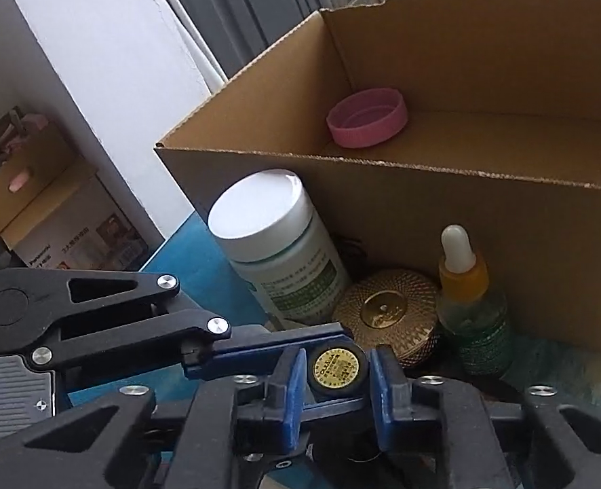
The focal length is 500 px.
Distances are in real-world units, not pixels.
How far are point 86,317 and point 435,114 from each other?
0.350 metres

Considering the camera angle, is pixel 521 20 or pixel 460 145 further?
pixel 460 145

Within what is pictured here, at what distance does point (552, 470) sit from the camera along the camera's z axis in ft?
0.207

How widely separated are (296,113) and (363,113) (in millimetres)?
68

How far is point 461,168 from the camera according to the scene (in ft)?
1.173

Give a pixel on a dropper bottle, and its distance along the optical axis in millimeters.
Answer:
[469, 299], 203 millimeters

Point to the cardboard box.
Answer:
(486,240)

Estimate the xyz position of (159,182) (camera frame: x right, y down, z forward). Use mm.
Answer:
(-309, -134, 1067)

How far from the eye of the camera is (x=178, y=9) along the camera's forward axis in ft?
3.458

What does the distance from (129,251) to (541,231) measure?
1.252 m

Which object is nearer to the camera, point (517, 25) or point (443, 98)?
point (517, 25)

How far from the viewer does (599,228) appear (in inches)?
6.49

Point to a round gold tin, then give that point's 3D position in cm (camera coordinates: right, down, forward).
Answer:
(388, 316), at (4.2, 3.5, 24.1)

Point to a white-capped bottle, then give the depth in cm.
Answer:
(274,248), 23.2 cm

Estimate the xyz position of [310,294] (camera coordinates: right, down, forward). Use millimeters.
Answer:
(5, 25, 252)

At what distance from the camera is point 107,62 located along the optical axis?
0.907 metres

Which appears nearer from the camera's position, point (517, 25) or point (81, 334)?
point (81, 334)

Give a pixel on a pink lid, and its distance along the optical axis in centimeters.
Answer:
(366, 121), 44.3 centimeters

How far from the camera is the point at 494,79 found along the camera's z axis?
369mm

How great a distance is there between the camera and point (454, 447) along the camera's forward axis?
70 mm

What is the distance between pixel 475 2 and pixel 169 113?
83.2 centimetres

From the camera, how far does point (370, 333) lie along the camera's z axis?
0.237 metres
